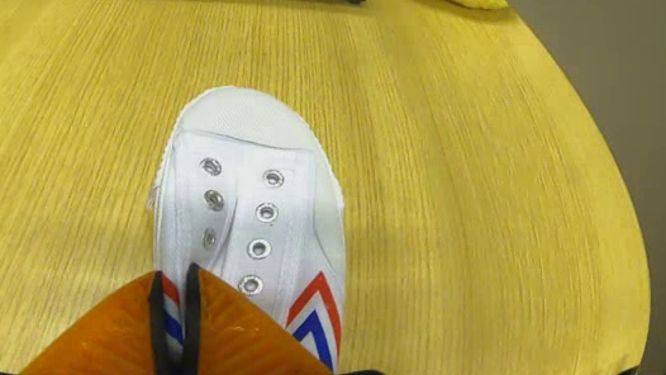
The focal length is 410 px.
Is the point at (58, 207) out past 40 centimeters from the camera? No
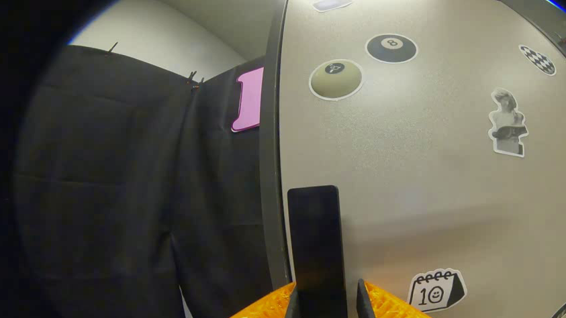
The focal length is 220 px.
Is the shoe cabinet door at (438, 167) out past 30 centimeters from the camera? No
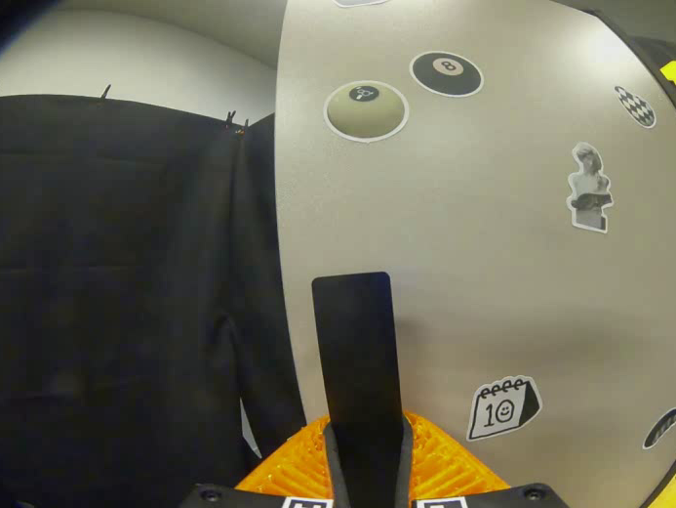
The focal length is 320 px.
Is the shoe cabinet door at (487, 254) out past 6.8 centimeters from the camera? Yes
